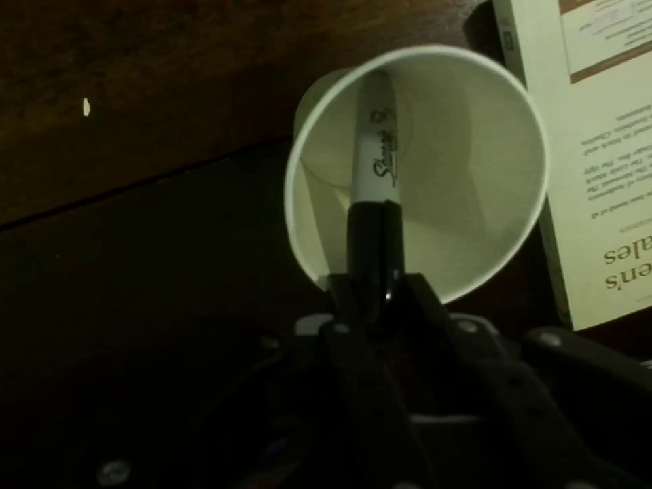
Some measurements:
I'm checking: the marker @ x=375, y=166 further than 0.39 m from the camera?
No.
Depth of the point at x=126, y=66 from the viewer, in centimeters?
Roughly 24.3 cm.
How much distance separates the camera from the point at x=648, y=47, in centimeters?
Roughly 25.5 cm.
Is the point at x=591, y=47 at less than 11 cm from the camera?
No.
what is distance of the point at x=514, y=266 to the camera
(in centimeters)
Roughly 31.4 cm.
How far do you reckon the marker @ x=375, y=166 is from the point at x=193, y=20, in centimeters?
Roughly 13.0 cm.
